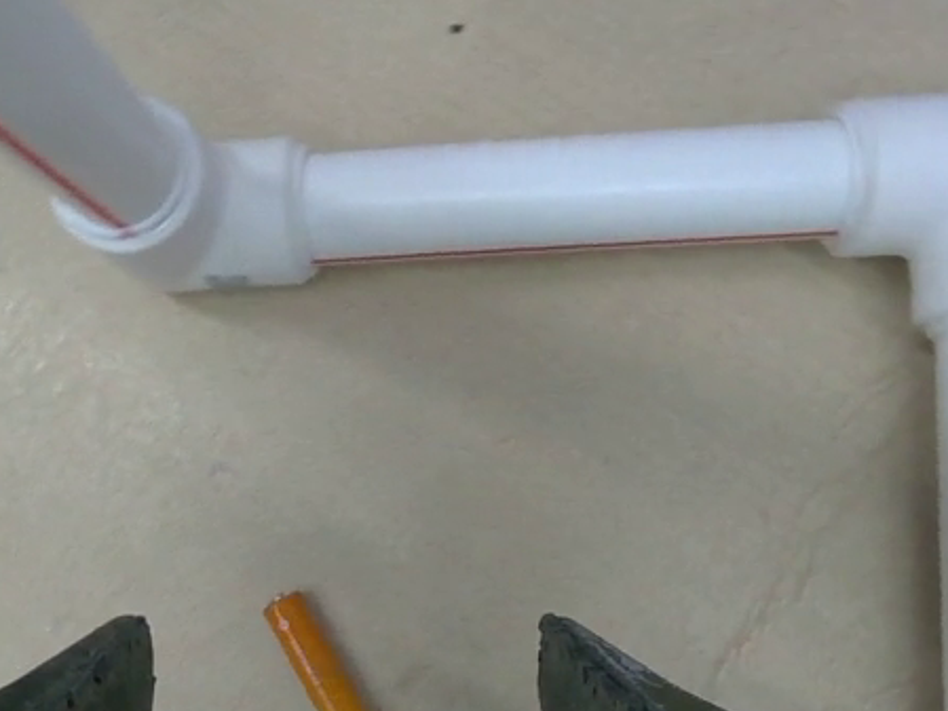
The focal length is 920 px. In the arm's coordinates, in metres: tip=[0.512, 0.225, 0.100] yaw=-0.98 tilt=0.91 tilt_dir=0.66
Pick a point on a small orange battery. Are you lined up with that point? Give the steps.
Small orange battery: pixel (292, 621)
Spot straight below the gripper: (378, 611)
Error right in the image ≈ -0.021 m
Error up in the image ≈ -0.002 m
Image right, in the arm's axes = (cos(yaw), sin(yaw)) = (cos(-0.98), sin(-0.98)) = (0.557, -0.830)
Image up, in the arm's axes = (-sin(yaw), cos(yaw)) = (0.830, 0.557)
Move = error right * image right + error up * image up = -0.021 * (0.557, -0.830) + (-0.002) * (0.830, 0.557) = (-0.013, 0.016) m
Target = tip + move = (0.512, 0.225) + (-0.013, 0.016) = (0.499, 0.241) m
Length of the move = sqrt((-0.013)^2 + 0.016^2) = 0.021 m
Lined up (within 0.02 m)? 0.021 >= 0.02, so no
